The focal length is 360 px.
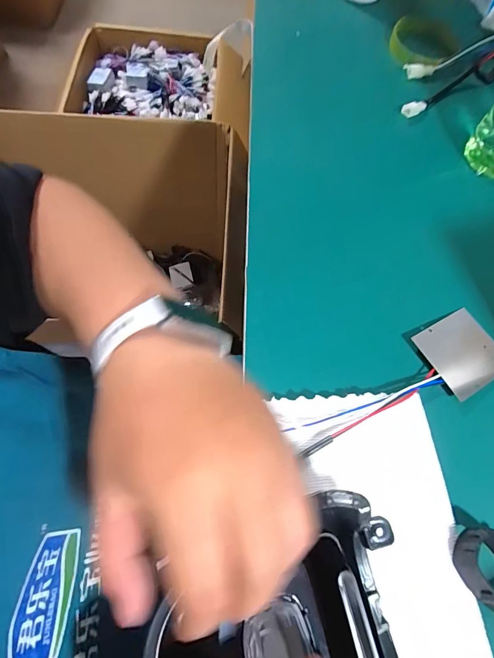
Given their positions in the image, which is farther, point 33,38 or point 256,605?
point 33,38

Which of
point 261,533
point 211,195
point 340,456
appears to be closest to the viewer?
point 261,533

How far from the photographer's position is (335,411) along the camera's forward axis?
268 mm

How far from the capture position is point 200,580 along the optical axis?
129mm

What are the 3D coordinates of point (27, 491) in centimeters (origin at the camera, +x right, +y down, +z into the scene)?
(-10.8, 8.0, 17.9)

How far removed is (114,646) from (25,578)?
81 millimetres

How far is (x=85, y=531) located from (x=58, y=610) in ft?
0.120

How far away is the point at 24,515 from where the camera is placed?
0.581 ft

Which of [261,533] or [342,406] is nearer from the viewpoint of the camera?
[261,533]

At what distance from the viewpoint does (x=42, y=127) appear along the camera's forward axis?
737 millimetres

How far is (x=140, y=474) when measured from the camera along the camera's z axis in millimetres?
131

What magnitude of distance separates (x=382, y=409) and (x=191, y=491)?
18.4 cm

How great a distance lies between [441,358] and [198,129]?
65.6cm

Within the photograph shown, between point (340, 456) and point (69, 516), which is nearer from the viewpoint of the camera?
point (69, 516)

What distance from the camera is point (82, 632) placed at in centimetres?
20.2

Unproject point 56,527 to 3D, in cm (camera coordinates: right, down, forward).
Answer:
(-10.1, 10.6, 19.3)

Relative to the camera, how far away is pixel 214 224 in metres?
0.961

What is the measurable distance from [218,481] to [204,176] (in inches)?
32.67

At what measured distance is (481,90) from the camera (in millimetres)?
453

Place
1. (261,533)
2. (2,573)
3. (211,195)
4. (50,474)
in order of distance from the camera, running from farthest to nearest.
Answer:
(211,195)
(50,474)
(2,573)
(261,533)

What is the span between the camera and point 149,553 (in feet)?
0.489

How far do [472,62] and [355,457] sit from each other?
0.499m

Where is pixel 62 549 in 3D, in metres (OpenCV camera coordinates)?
(-0.100, 0.120, 0.197)
